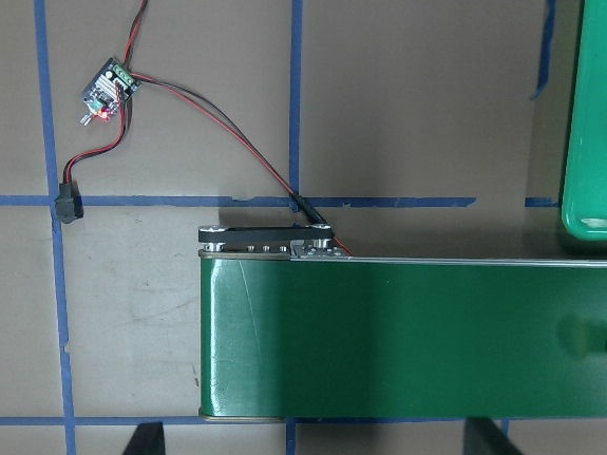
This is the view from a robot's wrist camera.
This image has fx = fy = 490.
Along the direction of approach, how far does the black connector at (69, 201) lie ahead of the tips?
That'd be 12.6 in.
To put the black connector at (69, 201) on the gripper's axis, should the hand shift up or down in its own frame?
It's up.
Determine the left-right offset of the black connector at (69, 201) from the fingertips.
Just about 8.3 in to the left.
